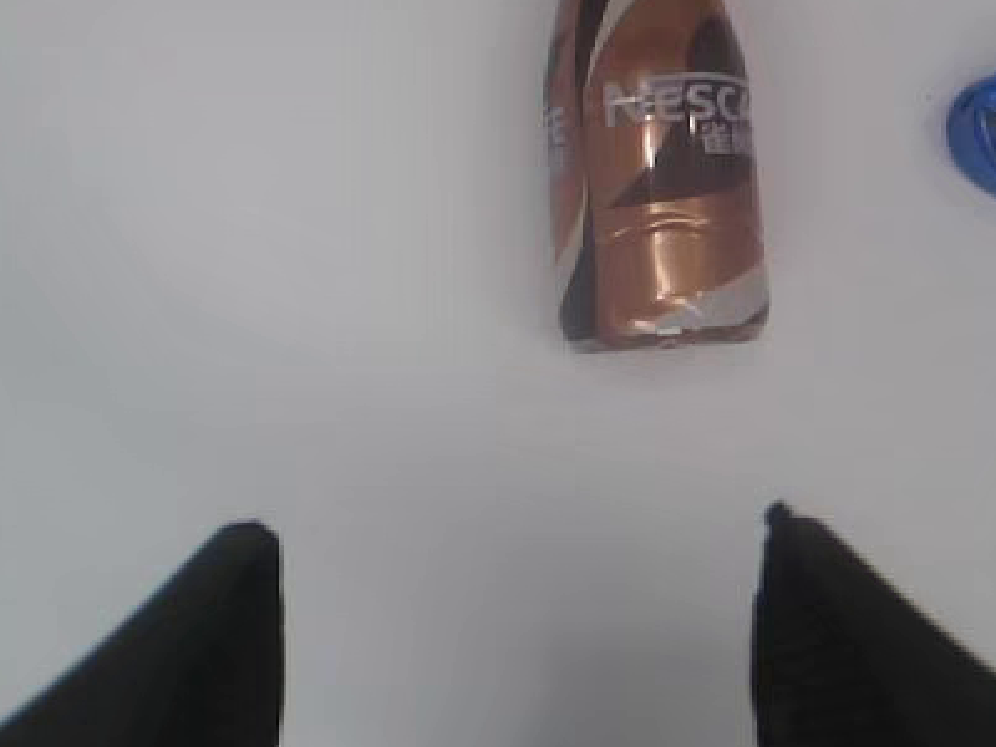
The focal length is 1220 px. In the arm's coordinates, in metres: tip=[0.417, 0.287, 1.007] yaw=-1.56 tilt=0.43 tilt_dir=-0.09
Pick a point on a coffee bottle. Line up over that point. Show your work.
Coffee bottle: pixel (648, 90)
Spot straight below the gripper: (471, 437)
Offset right in the image ~ 0.044 m
Offset up in the image ~ 0.093 m
Image right, in the arm's axes = (cos(yaw), sin(yaw)) = (cos(-1.56), sin(-1.56)) = (0.011, -1.000)
Image up, in the arm's axes = (-sin(yaw), cos(yaw)) = (1.000, 0.011)
Move = offset right * image right + offset up * image up = 0.044 * (0.011, -1.000) + 0.093 * (1.000, 0.011) = (0.093, -0.043) m
Target = tip + move = (0.417, 0.287) + (0.093, -0.043) = (0.510, 0.244) m
Distance to move = sqrt(0.093**2 + (-0.043)**2) = 0.102 m
Lined up already (within 0.02 m)? 0.102 >= 0.02, so no
